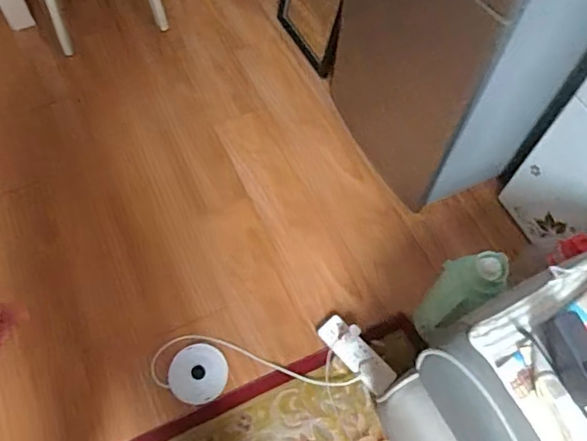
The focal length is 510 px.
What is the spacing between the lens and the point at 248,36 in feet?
6.438

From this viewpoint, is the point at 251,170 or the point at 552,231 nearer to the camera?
the point at 552,231

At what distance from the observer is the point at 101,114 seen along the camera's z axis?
1.765 m

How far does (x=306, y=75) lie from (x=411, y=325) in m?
1.007

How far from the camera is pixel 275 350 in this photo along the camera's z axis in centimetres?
137.8

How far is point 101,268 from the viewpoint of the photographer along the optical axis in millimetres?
1476

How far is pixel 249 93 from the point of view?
1.855m

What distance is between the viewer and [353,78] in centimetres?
182.4

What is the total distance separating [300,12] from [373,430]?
162.3 centimetres

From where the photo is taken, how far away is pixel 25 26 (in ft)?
6.095

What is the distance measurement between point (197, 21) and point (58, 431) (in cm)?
147.3

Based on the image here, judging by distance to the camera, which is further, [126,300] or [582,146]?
[126,300]

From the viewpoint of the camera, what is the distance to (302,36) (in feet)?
6.575

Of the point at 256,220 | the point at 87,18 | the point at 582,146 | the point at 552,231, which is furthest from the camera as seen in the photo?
the point at 87,18

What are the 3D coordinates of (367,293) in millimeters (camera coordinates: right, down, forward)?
(211, 206, 1456)

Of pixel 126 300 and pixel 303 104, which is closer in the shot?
pixel 126 300

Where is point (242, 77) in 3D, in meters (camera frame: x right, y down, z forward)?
(-0.188, -0.527, 1.882)

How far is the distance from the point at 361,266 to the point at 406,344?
26.0 centimetres

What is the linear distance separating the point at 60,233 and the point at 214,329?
0.548 m

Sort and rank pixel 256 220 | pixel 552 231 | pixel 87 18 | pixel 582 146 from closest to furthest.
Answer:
1. pixel 582 146
2. pixel 552 231
3. pixel 256 220
4. pixel 87 18

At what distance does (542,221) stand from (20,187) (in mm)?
1542

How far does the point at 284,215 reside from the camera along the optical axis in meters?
1.621

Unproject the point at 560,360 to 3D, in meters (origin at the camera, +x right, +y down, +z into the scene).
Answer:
(0.405, 0.212, 0.780)
